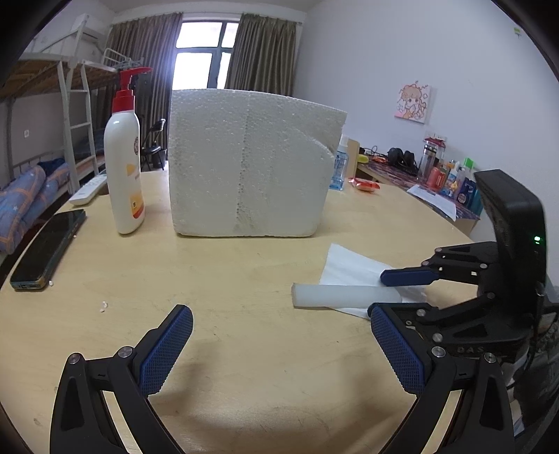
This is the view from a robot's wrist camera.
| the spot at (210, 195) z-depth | 21.0 centimetres |
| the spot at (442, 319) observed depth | 11.1 centimetres |
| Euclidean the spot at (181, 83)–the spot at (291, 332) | 393.8 centimetres |
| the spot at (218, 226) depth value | 23.4 centimetres |
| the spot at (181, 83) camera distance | 251.6 centimetres |
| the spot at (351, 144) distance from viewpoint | 90.7 centimetres |
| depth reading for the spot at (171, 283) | 17.4 centimetres |
